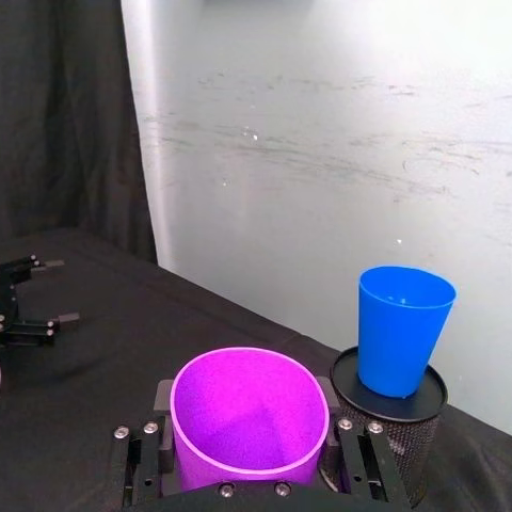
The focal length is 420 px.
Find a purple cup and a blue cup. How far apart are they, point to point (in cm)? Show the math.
Purple cup: at (249, 408), depth ≈ 16.8 cm
Blue cup: at (408, 314), depth ≈ 26.6 cm
Gap across the image ≈ 11.2 cm
Depth gap = 26.6 − 16.8 = 9.8 cm
Distance = √(gap across the image² + depth gap²) = √(11.2² + 9.8²) = 14.9 cm
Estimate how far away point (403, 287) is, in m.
0.32
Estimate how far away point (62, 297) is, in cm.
63.2
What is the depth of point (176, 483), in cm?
28.6
